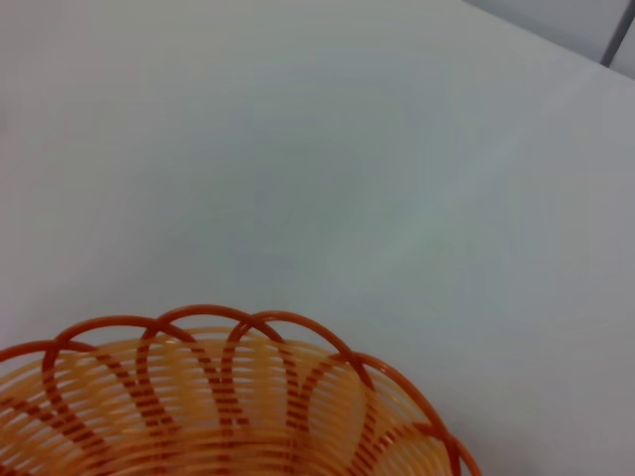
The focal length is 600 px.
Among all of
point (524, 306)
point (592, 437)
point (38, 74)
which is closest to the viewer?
point (592, 437)

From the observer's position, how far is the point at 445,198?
306mm

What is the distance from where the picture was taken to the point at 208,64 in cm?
36.7

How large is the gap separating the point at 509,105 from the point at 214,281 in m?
0.197

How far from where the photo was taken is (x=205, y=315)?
26.5cm

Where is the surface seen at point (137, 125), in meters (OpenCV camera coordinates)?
(-0.104, -0.063, 0.336)

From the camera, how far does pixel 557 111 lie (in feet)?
1.128

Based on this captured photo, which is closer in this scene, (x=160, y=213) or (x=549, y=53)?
(x=160, y=213)

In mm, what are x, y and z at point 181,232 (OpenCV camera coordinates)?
(-70, -3, 293)

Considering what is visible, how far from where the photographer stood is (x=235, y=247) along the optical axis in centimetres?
28.8

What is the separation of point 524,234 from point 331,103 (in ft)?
0.432

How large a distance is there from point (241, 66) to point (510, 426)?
0.252 meters

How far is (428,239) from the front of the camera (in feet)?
0.955

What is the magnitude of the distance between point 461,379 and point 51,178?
0.740 ft

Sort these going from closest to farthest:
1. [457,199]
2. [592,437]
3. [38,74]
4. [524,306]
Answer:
[592,437] < [524,306] < [457,199] < [38,74]

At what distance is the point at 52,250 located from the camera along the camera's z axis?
28.6cm

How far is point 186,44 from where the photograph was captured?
378 millimetres

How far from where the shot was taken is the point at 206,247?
0.288 metres

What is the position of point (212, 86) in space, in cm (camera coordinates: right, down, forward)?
(-6.6, -9.0, 35.5)

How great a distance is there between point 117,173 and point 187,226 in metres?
0.053

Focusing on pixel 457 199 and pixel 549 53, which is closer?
pixel 457 199

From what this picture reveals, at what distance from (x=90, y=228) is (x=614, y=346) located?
24.5 cm
